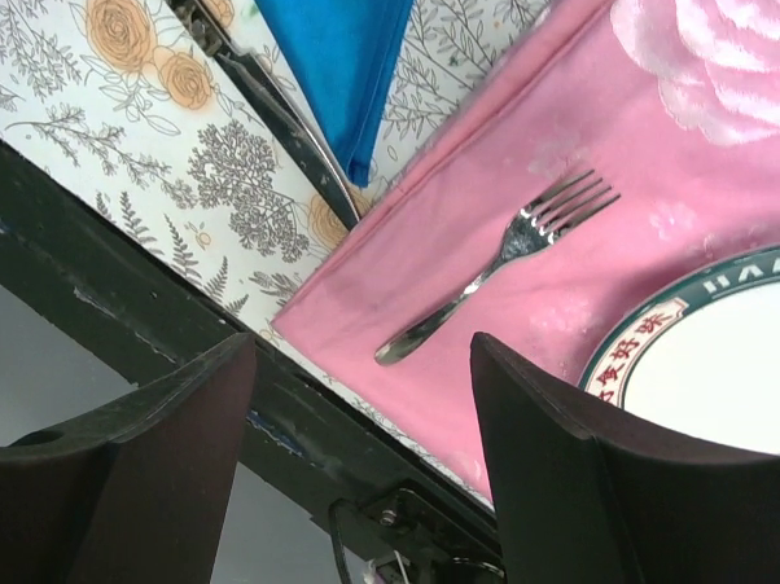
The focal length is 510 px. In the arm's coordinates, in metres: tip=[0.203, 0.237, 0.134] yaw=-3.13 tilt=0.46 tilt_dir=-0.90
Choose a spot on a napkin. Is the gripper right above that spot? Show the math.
Napkin: at (334, 14)
Spot straight below the gripper: (432, 209)
Offset right in the image: about -0.047 m
Offset up in the image: about 0.083 m
Image right, in the arm's axes = (cos(yaw), sin(yaw)) = (cos(-3.13), sin(-3.13)) = (-1.000, -0.012)
Image up, in the arm's axes = (-sin(yaw), cos(yaw)) = (0.012, -1.000)
Move = offset right * image right + offset up * image up = -0.047 * (-1.000, -0.012) + 0.083 * (0.012, -1.000) = (0.048, -0.082) m
Goal = tip + move = (0.203, 0.237) + (0.048, -0.082) = (0.251, 0.155) m
Length of the move = sqrt(0.048^2 + (-0.082)^2) = 0.095 m
Lined up (within 0.02 m)? 0.095 >= 0.02, so no
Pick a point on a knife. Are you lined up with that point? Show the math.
Knife: at (306, 146)
Spot straight below the gripper: (432, 209)
Offset right in the image: about -0.067 m
Offset up in the image: about 0.023 m
Image right, in the arm's axes = (cos(yaw), sin(yaw)) = (cos(-3.13), sin(-3.13)) = (-1.000, -0.012)
Image up, in the arm's axes = (-sin(yaw), cos(yaw)) = (0.012, -1.000)
Move = offset right * image right + offset up * image up = -0.067 * (-1.000, -0.012) + 0.023 * (0.012, -1.000) = (0.067, -0.022) m
Goal = tip + move = (0.203, 0.237) + (0.067, -0.022) = (0.270, 0.215) m
Length of the move = sqrt(0.067^2 + (-0.022)^2) = 0.071 m
Lined up (within 0.02 m)? 0.071 >= 0.02, so no
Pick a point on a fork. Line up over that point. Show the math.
Fork: at (570, 201)
Spot straight below the gripper: (432, 209)
Offset right in the image: about 0.061 m
Offset up in the image: about 0.009 m
Image right, in the arm's axes = (cos(yaw), sin(yaw)) = (cos(-3.13), sin(-3.13)) = (-1.000, -0.012)
Image up, in the arm's axes = (-sin(yaw), cos(yaw)) = (0.012, -1.000)
Move = offset right * image right + offset up * image up = 0.061 * (-1.000, -0.012) + 0.009 * (0.012, -1.000) = (-0.061, -0.010) m
Goal = tip + move = (0.203, 0.237) + (-0.061, -0.010) = (0.142, 0.227) m
Length of the move = sqrt((-0.061)^2 + (-0.010)^2) = 0.062 m
Already lined up (within 0.02 m)? 0.062 >= 0.02, so no
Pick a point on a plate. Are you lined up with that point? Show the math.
Plate: at (689, 363)
Spot straight below the gripper: (432, 209)
Offset right in the image: about 0.130 m
Offset up in the image: about -0.066 m
Image right, in the arm's axes = (cos(yaw), sin(yaw)) = (cos(-3.13), sin(-3.13)) = (-1.000, -0.012)
Image up, in the arm's axes = (-sin(yaw), cos(yaw)) = (0.012, -1.000)
Move = offset right * image right + offset up * image up = 0.130 * (-1.000, -0.012) + (-0.066) * (0.012, -1.000) = (-0.131, 0.064) m
Goal = tip + move = (0.203, 0.237) + (-0.131, 0.064) = (0.072, 0.301) m
Length of the move = sqrt((-0.131)^2 + 0.064^2) = 0.146 m
Lined up (within 0.02 m)? 0.146 >= 0.02, so no
